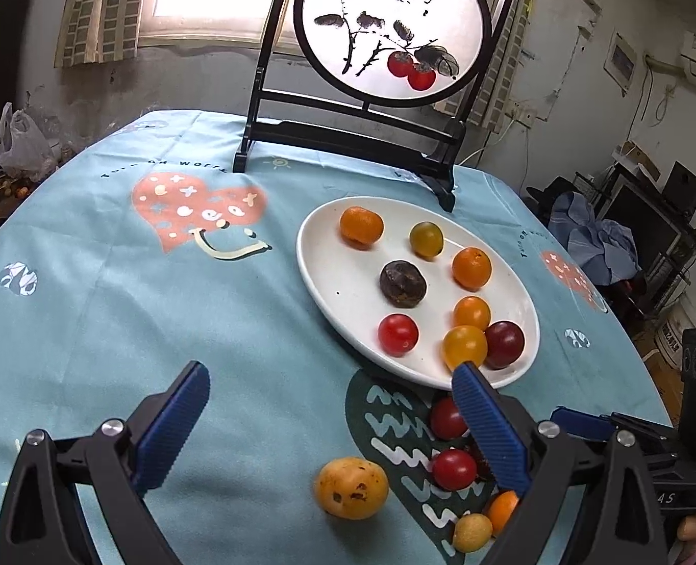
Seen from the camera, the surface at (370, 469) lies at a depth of 145 mm.
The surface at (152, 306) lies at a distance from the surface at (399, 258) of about 247 mm.
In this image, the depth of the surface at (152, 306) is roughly 201 mm.
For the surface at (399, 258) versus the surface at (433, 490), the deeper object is the surface at (399, 258).
